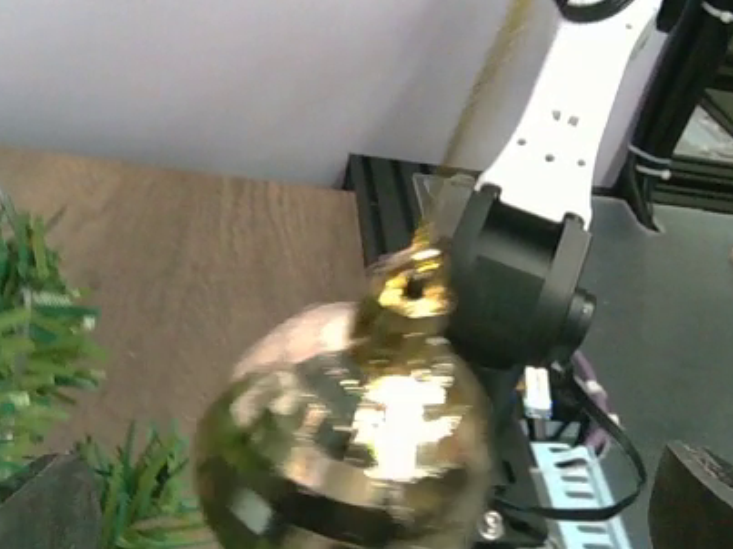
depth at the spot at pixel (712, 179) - 83cm.
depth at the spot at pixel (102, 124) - 65cm.
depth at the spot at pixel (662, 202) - 76cm.
